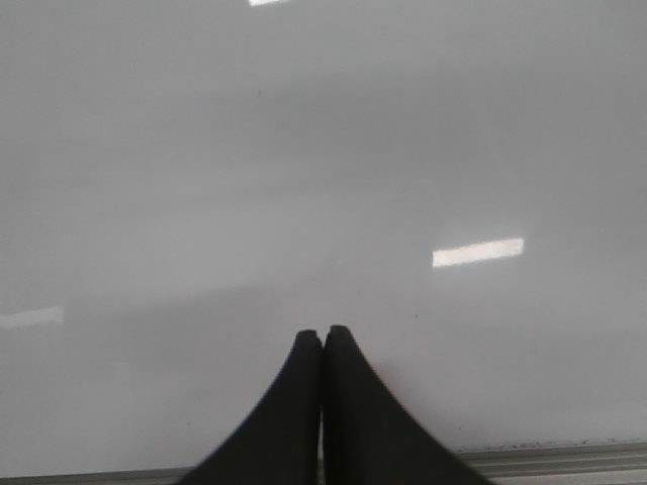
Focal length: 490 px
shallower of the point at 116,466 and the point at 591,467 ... point at 591,467
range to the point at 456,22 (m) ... 0.161
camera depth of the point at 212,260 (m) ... 0.181
